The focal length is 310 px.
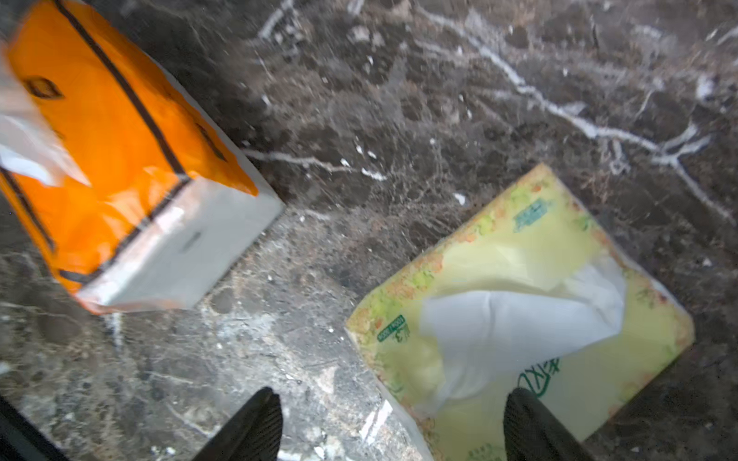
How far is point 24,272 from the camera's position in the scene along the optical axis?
0.248m

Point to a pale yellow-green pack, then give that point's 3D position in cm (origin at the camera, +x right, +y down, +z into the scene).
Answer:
[525, 312], at (6.2, 3.0, 12.0)

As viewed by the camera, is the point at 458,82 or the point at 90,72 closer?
the point at 90,72

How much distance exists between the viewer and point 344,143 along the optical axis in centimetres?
21.5

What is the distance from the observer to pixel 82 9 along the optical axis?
18.8 centimetres

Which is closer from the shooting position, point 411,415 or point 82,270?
point 411,415

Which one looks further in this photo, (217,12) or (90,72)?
(217,12)

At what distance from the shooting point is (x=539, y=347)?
11.8cm

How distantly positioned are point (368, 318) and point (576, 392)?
89mm

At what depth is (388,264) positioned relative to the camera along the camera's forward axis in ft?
0.642

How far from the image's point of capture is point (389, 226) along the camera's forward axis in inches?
7.85

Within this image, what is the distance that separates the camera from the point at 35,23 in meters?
0.172

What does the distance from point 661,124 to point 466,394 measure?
193 millimetres

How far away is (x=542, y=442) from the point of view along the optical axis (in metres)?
0.069

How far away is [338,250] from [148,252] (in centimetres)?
9.8

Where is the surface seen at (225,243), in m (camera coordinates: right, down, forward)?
(-0.084, 0.007, 0.190)

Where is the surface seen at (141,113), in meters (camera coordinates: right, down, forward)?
(-0.112, -0.054, 0.160)

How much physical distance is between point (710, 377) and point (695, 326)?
0.024m
